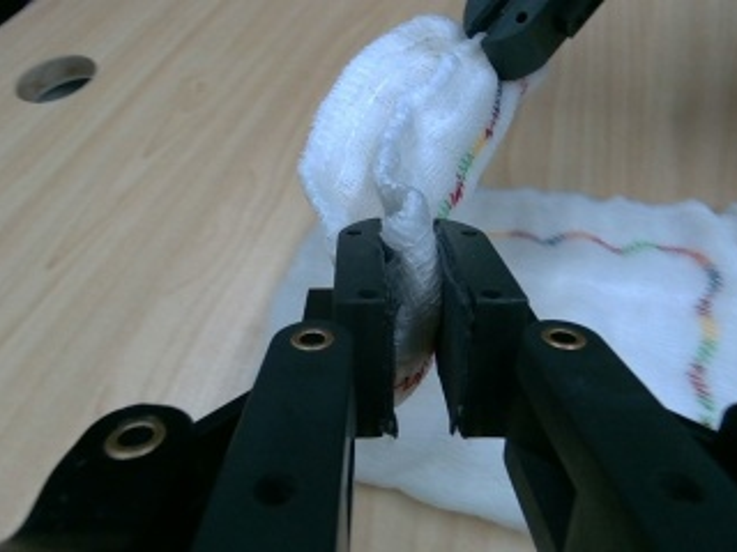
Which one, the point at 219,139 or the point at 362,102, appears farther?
the point at 219,139

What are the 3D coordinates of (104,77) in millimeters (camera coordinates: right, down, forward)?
(-164, -124, 311)

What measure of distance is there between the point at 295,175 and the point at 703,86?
0.226 m

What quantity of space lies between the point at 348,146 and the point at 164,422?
0.084m

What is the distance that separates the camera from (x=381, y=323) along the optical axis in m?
0.080

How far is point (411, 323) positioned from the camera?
0.098 metres

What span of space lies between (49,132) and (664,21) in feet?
1.224

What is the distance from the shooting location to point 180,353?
0.197m

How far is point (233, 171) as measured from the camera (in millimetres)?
255

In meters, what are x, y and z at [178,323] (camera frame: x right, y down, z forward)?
(-0.078, 0.019, 0.205)

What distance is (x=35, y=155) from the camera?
0.273 m

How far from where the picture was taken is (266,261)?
22.0 centimetres

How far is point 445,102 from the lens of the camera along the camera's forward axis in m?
0.131

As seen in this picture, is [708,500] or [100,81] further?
[100,81]

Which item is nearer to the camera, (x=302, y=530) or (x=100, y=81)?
(x=302, y=530)

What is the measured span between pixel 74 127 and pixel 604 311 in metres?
0.291

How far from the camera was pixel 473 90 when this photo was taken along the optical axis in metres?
0.134

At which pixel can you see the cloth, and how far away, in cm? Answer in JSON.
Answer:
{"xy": [622, 286], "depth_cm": 19.9}
